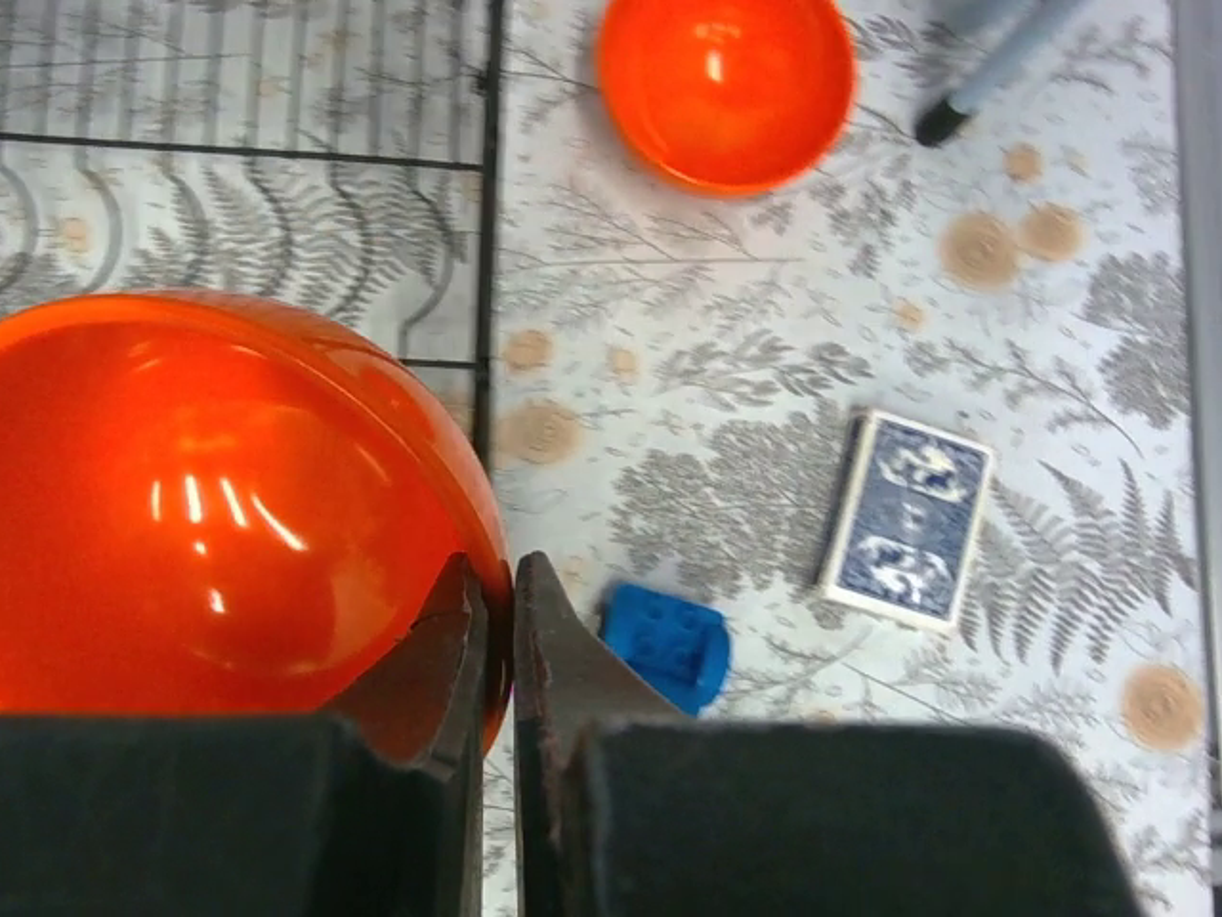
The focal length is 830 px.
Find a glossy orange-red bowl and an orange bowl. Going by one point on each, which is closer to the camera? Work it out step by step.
Glossy orange-red bowl: at (191, 495), depth ~ 17.5 cm
Orange bowl: at (726, 71), depth ~ 36.3 cm
Comparison: 17.5 < 36.3
Answer: glossy orange-red bowl
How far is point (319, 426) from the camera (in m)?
0.172
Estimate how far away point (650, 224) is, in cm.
39.4
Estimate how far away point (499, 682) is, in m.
0.088
